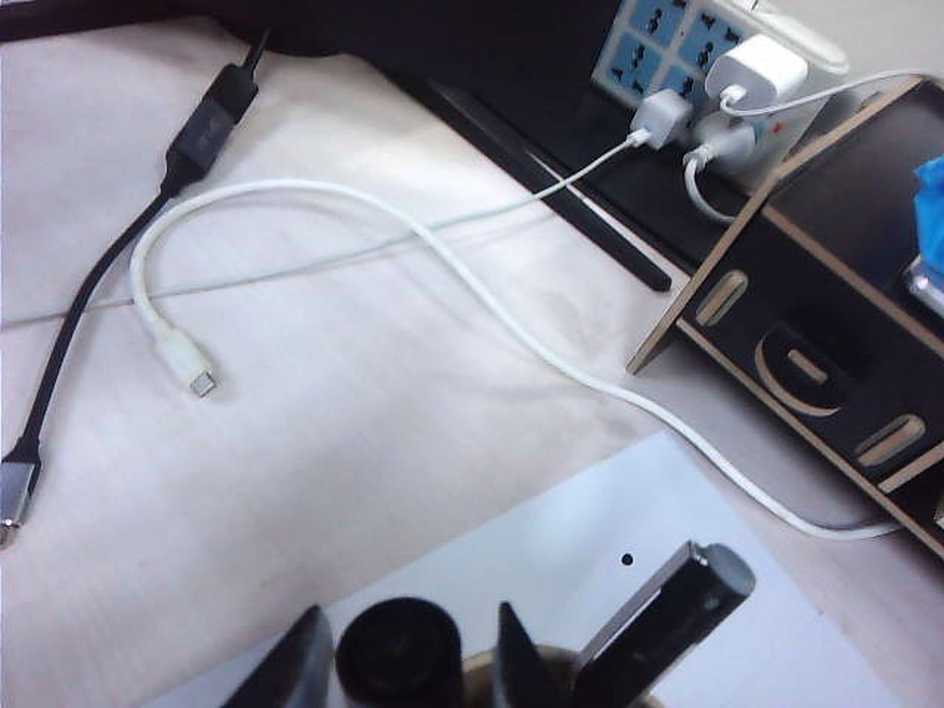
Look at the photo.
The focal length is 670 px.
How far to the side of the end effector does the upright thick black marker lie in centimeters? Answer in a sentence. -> The sideways correction needed to align the end effector with the upright thick black marker is 0.3cm to the left.
